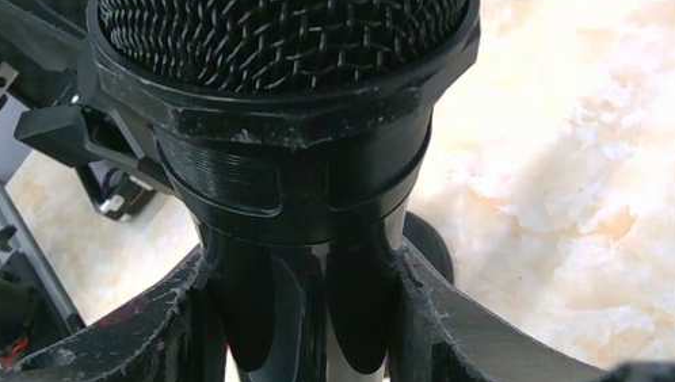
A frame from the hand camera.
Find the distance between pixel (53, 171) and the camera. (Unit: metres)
Roughly 0.694 m.
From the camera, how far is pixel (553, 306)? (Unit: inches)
Roughly 12.1 in.
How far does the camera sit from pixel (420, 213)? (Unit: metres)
Roughly 0.380 m.
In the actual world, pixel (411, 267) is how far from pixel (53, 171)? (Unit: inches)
Roughly 26.7 in.
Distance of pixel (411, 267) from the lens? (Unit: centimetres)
Roughly 11.7 cm.
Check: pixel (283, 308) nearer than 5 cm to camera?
Nope.
